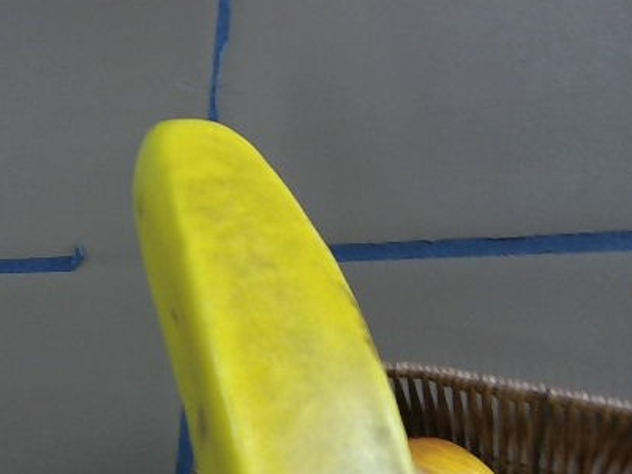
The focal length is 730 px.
depth from camera for the spot at (547,294) About 14.6 inches.
i need the depth for the spot at (11,130) 20.1 inches, roughly.
Need depth of the spot at (70,370) from the camera. Roughly 17.3 inches.
When you look at this photo, can you tell me which of the two, the spot at (206,65) or the spot at (519,174), is positioned farther away from the camera that took it? The spot at (206,65) is farther.
Estimate depth: the spot at (204,291). About 5.6 inches.
How far away does the spot at (613,321) sit from the point where this was shot? It's roughly 14.1 inches from the lens.
